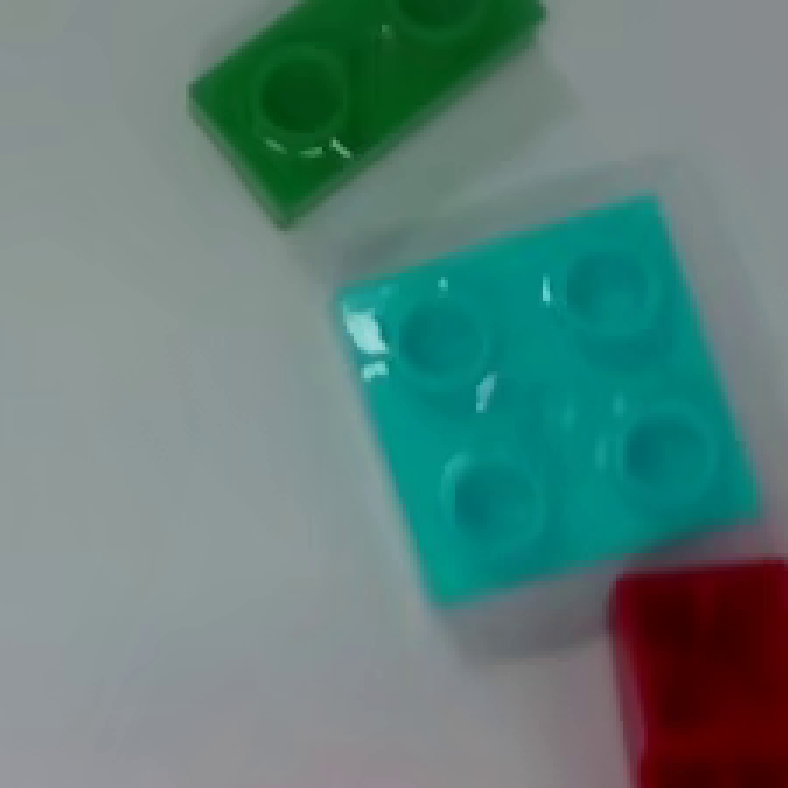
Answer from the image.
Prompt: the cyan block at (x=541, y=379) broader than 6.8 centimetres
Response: No.

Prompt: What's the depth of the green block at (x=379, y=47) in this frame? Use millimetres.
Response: 201 millimetres.

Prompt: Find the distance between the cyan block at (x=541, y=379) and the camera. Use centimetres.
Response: 19.6 centimetres.

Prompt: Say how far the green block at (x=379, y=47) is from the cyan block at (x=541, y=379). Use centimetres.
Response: 3.5 centimetres.

